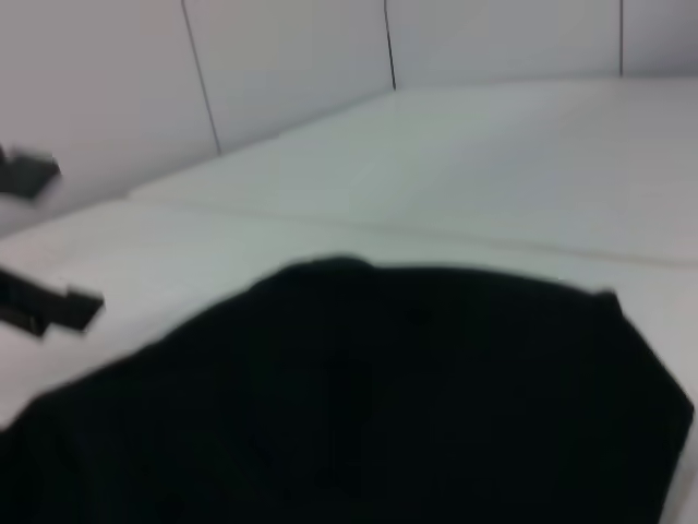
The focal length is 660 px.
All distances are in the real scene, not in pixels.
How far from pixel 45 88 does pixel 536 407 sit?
0.725 metres

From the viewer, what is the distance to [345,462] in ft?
0.927

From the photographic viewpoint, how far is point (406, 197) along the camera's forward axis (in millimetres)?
626

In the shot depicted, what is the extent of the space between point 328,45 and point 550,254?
0.755m

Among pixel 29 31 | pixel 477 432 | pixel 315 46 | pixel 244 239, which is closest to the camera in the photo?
pixel 477 432

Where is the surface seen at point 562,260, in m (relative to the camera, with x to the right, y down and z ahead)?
(0.136, -0.002, 0.436)

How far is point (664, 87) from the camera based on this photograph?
881 millimetres

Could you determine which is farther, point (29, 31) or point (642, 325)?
point (29, 31)

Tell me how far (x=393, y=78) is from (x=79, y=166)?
601 millimetres

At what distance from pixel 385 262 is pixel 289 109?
64.0 centimetres

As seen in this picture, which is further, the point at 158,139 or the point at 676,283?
the point at 158,139

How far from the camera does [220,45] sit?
950mm

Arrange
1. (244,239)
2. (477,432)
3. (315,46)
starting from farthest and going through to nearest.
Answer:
(315,46)
(244,239)
(477,432)

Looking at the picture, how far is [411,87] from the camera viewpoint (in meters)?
1.204

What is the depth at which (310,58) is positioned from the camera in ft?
3.511

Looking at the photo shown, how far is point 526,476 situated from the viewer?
0.856 feet

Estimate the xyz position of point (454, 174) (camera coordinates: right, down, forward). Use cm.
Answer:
(10.0, -9.1, 67.1)

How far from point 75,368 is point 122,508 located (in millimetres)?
156

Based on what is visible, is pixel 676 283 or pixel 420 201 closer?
pixel 676 283

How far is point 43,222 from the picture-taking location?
81.5cm

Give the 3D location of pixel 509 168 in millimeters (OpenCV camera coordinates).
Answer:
(153, -94, 658)

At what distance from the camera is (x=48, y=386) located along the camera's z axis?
0.387 meters

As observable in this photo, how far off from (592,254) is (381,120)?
0.630 meters
